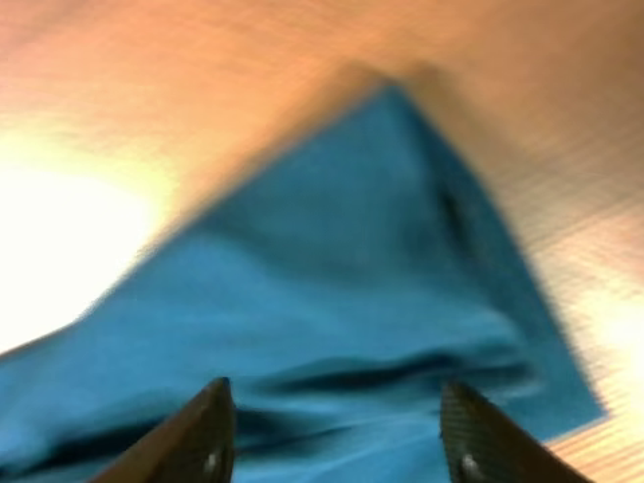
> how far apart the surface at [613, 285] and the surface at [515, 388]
roughly 6.7 centimeters
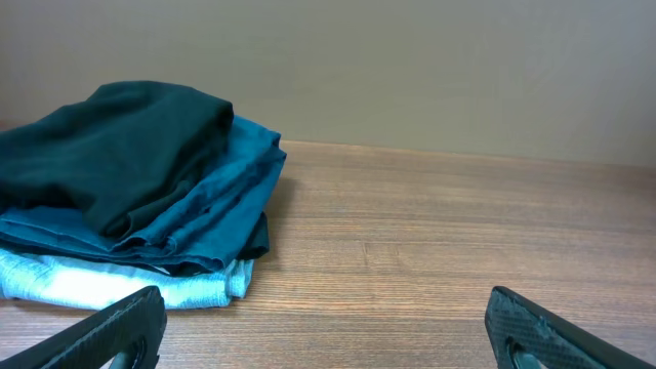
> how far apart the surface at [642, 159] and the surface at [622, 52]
roughly 25.2 centimeters
